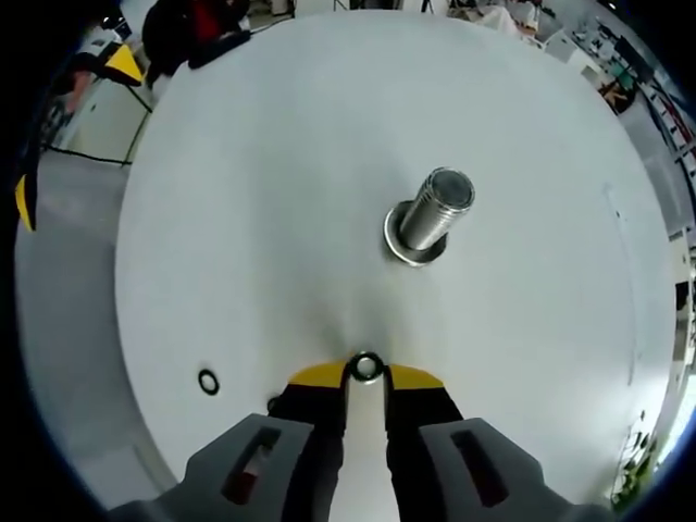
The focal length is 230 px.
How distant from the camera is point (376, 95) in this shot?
0.159m

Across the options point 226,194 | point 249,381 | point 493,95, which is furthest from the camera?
point 493,95

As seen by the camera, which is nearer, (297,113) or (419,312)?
(419,312)

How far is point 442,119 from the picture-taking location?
0.154 m

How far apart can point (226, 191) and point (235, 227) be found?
3.2 cm

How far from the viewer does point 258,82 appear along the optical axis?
16.7cm

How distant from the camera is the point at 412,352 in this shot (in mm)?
122

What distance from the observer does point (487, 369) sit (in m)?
0.119

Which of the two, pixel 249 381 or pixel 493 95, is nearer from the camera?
pixel 249 381

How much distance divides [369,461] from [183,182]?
0.252 meters

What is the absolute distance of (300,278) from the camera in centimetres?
13.0

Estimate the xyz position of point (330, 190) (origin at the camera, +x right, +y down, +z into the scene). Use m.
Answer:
(-0.016, -0.047, 0.141)

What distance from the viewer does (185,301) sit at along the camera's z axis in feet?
0.418

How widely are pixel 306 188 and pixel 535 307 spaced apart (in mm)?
179

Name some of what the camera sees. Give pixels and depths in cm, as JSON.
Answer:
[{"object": "upright steel bolt", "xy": [435, 211], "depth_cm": 7.5}, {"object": "small washer", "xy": [367, 367], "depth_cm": 12.0}]

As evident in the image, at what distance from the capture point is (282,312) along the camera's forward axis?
0.416 ft

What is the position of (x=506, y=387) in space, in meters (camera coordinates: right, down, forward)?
(0.102, 0.083, 0.116)

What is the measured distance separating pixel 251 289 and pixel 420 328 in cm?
10.2
